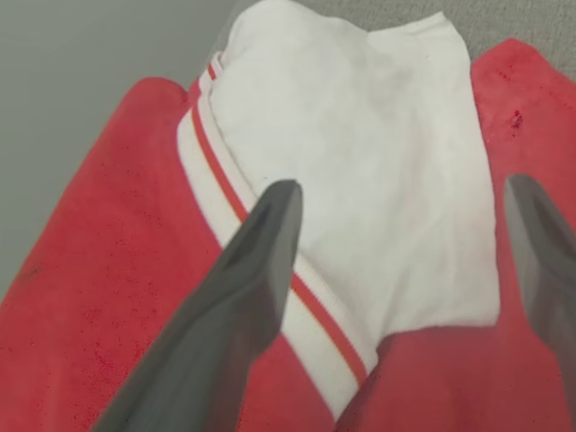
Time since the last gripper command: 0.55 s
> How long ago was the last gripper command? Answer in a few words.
0.55 s ago
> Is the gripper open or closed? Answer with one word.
Open
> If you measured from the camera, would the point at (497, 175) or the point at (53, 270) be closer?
point at (497, 175)
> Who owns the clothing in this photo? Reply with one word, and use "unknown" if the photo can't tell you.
Unknown
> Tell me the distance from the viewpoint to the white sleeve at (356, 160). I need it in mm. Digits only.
179
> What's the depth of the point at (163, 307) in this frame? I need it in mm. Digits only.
170
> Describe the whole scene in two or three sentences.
Soft red fabric with a white section and a red-and-white striped band lies on a grey surface. Two dark grey gripper fingers reach in from the lower left and the right, on either side of the white section.
